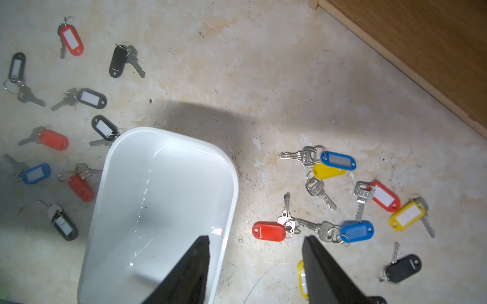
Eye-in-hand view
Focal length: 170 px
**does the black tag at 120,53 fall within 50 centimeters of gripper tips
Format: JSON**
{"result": true}

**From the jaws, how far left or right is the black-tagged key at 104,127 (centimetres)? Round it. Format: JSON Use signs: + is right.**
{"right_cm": -24}

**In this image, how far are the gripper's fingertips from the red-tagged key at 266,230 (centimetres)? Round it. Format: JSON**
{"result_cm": 17}

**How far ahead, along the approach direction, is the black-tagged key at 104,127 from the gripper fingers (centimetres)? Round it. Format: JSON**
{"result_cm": 20}

